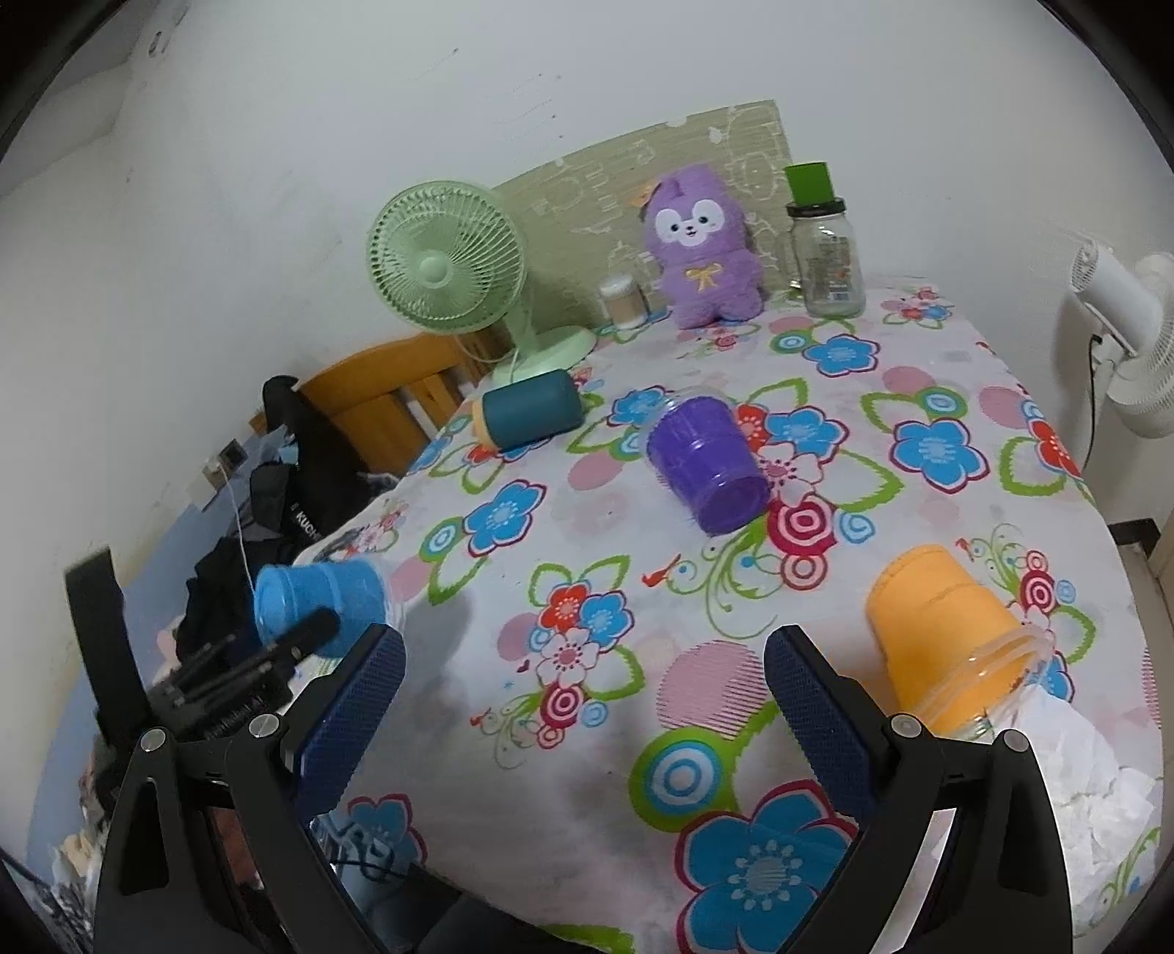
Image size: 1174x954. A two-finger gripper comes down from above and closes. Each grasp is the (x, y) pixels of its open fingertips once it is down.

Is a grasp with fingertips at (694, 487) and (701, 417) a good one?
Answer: No

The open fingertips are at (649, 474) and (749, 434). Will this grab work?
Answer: Yes

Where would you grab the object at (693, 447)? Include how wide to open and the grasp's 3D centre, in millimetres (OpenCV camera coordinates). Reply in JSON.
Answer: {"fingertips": [[655, 489], [762, 443]], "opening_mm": 80, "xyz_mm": [82, -24, 286]}

